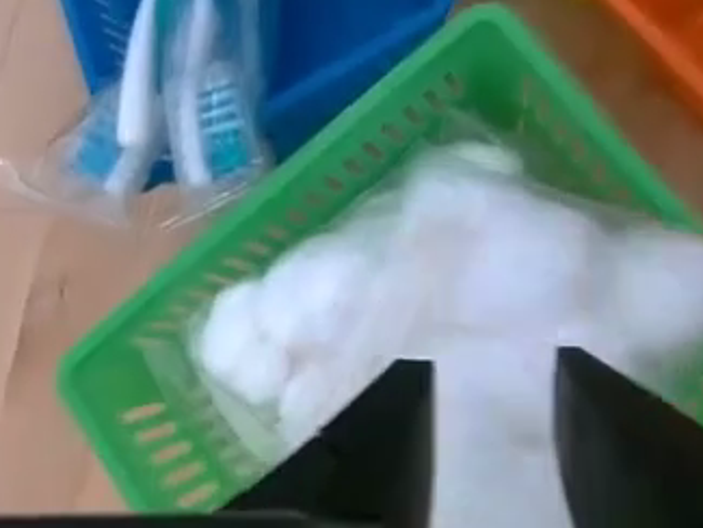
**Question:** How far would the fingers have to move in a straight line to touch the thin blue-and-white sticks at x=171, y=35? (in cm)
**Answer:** 14.5 cm.

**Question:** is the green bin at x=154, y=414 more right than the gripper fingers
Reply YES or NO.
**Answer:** NO.

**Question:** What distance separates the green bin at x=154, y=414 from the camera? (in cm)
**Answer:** 19.7 cm.

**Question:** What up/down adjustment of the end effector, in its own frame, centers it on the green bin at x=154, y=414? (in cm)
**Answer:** Down 5.6 cm.

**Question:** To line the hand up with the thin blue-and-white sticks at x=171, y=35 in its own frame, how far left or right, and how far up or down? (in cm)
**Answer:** Left 8.2 cm; up 4.5 cm.

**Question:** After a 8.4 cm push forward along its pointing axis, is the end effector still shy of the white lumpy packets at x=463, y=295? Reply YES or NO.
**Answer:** NO.

